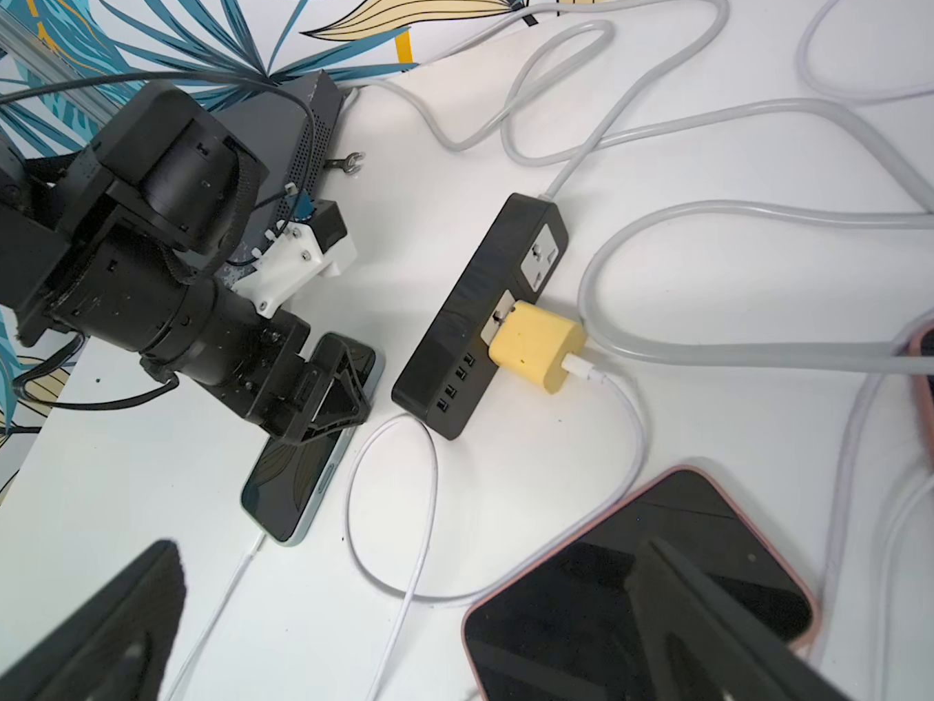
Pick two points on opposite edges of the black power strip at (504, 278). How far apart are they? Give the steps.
Actual span ≈ 15.3 cm
Opposite edges: (421, 419), (551, 202)
Apparent span = √((551 - 421)² + (419 - 202)²) = 253 px
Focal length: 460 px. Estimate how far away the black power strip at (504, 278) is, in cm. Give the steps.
Distance from the camera = focal length · actual span / apparent span = 460 · 15.3 / 253 = 27.8 cm
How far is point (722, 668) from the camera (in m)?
0.069
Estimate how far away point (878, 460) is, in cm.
20.5
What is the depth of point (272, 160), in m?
0.511
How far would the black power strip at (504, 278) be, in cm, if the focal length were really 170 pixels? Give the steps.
Distance from the camera = focal length · actual span / apparent span = 170 · 15.3 / 253 = 10.3 cm
